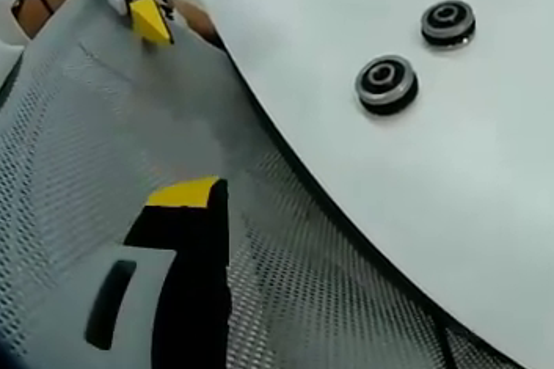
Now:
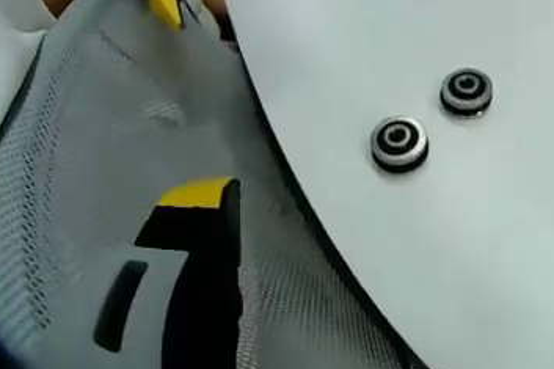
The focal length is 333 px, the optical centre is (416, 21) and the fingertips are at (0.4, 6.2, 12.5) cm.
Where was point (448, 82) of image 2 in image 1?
[427, 16]
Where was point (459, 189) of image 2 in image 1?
[451, 122]
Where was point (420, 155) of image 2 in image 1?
[408, 90]
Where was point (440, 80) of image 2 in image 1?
[419, 17]
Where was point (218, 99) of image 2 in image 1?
[208, 99]
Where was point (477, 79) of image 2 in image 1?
[456, 7]
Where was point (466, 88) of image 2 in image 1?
[446, 17]
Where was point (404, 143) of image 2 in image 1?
[389, 80]
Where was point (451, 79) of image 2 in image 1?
[429, 13]
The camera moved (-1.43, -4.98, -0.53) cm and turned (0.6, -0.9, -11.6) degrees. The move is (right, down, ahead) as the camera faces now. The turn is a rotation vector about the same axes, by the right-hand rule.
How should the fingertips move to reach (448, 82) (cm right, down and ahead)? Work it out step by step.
In image 1: (427, 16)
Lens distortion: small
With the camera's turn undone = (427, 16) rotated by (-0.6, 0.9, 11.6) degrees = (433, 22)
Shift in y = 22 - 82 = -60 px
Pixels from centre = 22 - 21 = 1 px
Depth = (focal length * move down - pixels from centre * move ahead) / shift = (333 * (-4.98) - 1 * (-0.53)) / (-60) = (-1658.34 - (-0.53)) / (-60) = -1657.81 / (-60) = 27.6 cm
Right of the camera = (x - centre x) * depth / focal length = (448 - 416) * 27.6 / 333 = 2.7 cm
Down from the camera = (y - centre y) * depth / focal length = (82 - 21) * 27.6 / 333 = 5.1 cm
From the fingertips = (right, down, depth) - fingertips = (2.7, 5.1, 27.6) - (0.4, 6.2, 12.5) = (2.3, -1.1, 15.1) cm
Would closing now pinch that exact spot? no
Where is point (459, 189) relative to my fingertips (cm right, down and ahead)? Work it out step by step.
In image 1: (451, 122)
Lens distortion: too large to triangulate
Depth ≈ 21.1 cm
Right of the camera ≈ 3.0 cm
Down from the camera ≈ 11.7 cm
From the fingertips = (right, down, depth) - fingertips = (3.0, 11.7, 21.1) - (0.4, 6.2, 12.5) = (2.6, 5.5, 8.6) cm
Would closing now pinch that exact spot? no
